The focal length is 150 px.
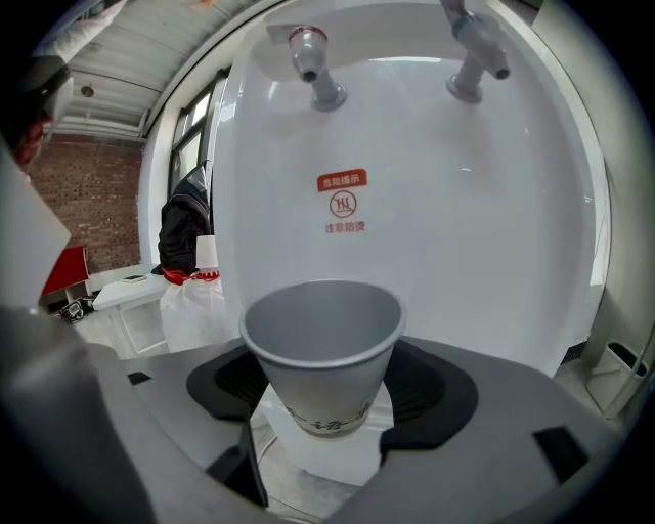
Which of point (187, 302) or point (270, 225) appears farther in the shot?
point (187, 302)

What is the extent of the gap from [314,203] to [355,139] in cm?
5.6

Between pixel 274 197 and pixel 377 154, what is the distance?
0.08 metres

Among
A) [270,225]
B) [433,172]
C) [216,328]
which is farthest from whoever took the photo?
[216,328]

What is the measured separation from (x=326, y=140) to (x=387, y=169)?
0.05m

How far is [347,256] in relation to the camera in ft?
0.36

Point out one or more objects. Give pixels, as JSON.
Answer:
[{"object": "grey tap", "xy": [474, 52]}, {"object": "white paper cup", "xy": [322, 353]}]

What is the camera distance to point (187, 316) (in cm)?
24.7

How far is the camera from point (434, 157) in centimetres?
8.3

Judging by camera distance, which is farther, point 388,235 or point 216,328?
point 216,328

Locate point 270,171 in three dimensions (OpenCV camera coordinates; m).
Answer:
(-0.047, -0.072, 0.112)

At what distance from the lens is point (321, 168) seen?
4.07 inches

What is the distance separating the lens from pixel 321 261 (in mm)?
115

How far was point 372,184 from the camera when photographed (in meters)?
0.10

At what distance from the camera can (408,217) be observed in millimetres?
95

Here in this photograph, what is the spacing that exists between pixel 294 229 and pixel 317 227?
0.02 metres

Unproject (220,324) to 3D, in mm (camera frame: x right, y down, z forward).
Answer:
(-204, 126, 248)

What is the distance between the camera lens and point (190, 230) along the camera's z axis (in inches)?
15.68
